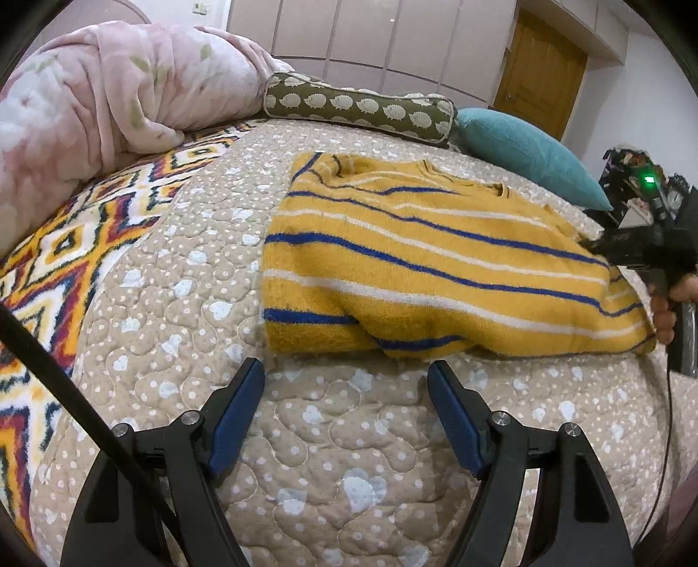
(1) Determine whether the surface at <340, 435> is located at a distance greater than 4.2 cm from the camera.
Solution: Yes
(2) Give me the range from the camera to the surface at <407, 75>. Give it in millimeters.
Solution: 1460 mm
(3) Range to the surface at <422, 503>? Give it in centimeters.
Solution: 7.9 cm
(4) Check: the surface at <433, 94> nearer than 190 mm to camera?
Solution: No
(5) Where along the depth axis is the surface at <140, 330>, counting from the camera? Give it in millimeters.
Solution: 107 mm
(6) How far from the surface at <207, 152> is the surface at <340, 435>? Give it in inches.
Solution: 14.8 in
